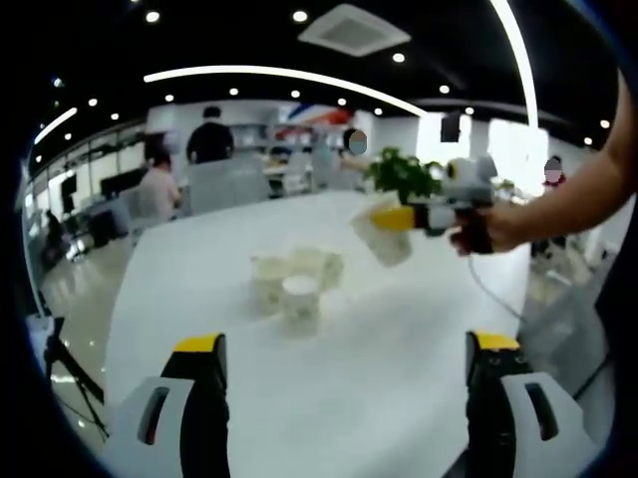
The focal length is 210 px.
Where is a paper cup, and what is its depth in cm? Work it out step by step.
Pixel: (300, 299)
Edges: (282, 303), (318, 303)
Size in the image = 318 - 282 = 36 px
Real size ~ 5.4 cm
Depth = focal length * real size / size in the image = 210 * 5.4 / 36 = 31.5 cm
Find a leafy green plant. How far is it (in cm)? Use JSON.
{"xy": [397, 173], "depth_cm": 73.8}
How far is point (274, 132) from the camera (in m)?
4.601
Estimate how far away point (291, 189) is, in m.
2.756
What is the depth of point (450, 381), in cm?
22.8
